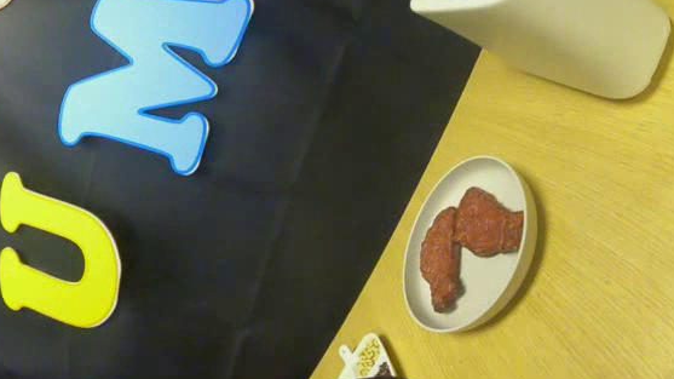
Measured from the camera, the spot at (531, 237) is 33 centimeters away.
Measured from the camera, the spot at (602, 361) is 21 centimeters away.
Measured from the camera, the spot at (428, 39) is 64 centimeters away.
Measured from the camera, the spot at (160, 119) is 59 centimeters away.
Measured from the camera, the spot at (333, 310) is 71 centimeters away.
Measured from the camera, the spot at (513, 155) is 42 centimeters away.
